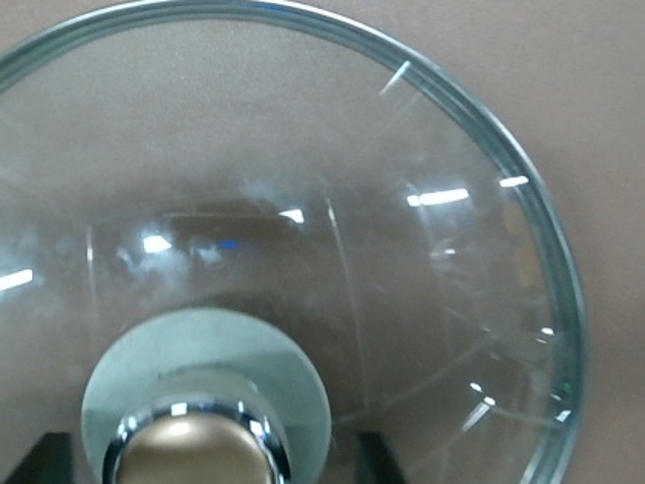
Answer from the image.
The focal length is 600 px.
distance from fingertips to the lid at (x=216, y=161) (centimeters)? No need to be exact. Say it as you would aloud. nine centimetres
